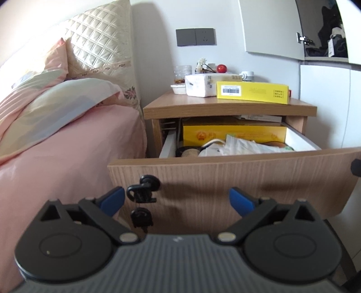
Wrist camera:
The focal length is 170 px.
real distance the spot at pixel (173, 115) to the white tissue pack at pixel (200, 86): 120mm
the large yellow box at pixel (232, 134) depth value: 373mm
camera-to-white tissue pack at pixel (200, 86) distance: 380mm
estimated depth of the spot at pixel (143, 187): 160mm
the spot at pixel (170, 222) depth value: 205mm
